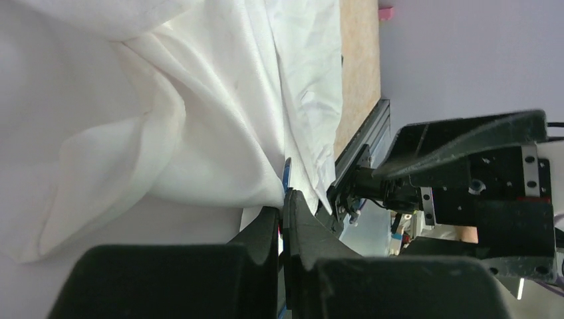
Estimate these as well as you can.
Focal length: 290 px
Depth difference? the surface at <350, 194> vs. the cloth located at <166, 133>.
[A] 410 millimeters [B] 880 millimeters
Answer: A
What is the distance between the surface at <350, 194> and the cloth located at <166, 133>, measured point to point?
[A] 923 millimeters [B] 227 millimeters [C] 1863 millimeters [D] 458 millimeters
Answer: D
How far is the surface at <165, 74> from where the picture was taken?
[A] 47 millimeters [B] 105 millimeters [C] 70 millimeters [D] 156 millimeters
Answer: D
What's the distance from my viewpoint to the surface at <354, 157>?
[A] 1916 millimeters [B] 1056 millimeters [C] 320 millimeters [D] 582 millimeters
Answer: D
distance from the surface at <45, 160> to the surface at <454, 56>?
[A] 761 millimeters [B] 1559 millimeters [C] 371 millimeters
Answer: A
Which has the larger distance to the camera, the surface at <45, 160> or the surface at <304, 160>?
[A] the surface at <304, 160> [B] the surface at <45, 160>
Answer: A
